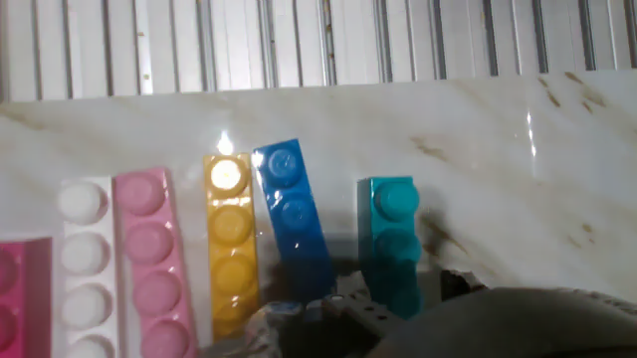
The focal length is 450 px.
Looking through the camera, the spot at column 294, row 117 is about 30.5 cm away.
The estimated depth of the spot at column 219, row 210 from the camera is 25.2 cm.
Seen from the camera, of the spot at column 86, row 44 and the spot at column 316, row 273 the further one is the spot at column 86, row 44.
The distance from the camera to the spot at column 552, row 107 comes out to 33.4 cm.
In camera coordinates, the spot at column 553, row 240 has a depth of 32.5 cm.
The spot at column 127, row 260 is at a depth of 26.0 cm.
